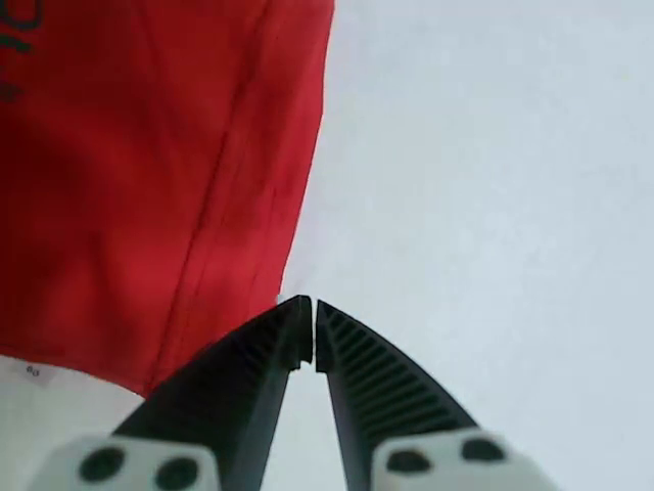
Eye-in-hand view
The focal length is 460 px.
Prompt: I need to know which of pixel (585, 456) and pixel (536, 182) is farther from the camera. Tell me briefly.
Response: My answer is pixel (585, 456).

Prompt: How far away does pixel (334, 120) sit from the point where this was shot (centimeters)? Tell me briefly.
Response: About 16.8 cm from the camera.

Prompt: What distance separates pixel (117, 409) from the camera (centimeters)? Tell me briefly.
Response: I'd estimate 18.8 cm.

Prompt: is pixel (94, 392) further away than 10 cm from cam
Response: yes

